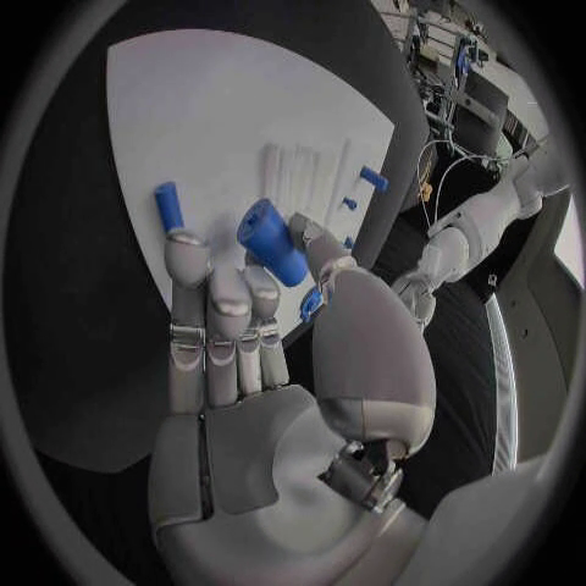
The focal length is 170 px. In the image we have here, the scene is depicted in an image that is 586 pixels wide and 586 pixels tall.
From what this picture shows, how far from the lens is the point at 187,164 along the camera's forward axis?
0.086 meters

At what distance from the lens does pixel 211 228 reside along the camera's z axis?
0.127 meters

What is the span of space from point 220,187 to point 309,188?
105 millimetres

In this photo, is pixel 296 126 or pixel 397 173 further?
pixel 397 173

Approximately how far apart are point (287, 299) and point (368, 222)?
0.910ft

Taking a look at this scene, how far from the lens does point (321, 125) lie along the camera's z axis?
13.3 cm

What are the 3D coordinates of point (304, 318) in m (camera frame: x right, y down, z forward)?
(0.038, 0.047, 0.363)

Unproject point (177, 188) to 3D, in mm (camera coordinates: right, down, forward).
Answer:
(-77, -58, 91)

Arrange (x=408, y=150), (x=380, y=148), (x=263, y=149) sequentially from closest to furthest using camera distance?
(x=263, y=149) → (x=380, y=148) → (x=408, y=150)

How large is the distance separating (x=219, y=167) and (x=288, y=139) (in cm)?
6.6

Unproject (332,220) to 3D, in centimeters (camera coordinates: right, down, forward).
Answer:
(6.9, -8.8, 23.6)

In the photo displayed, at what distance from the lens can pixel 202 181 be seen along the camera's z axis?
0.100 m

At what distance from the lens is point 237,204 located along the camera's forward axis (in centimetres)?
13.1

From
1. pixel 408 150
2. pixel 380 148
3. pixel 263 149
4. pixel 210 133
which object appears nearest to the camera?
pixel 210 133

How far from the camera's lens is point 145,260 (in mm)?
101

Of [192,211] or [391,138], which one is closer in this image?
[192,211]

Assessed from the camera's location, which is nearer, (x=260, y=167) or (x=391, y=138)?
(x=260, y=167)

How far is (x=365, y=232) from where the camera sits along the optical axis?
1.331 ft

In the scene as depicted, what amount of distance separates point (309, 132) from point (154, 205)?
14.4cm

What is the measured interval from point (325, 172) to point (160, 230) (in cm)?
18.0

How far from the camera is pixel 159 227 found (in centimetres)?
9.5

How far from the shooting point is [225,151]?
0.099m
